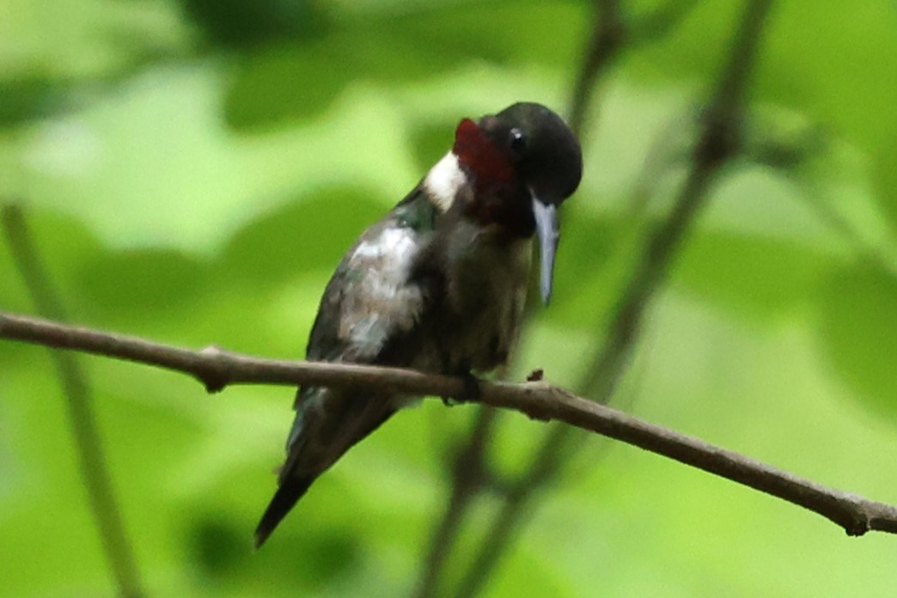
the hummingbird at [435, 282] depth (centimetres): 25.6
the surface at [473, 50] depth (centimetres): 29.7
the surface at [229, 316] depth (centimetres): 30.9
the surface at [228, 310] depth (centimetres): 30.9
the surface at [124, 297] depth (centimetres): 29.1
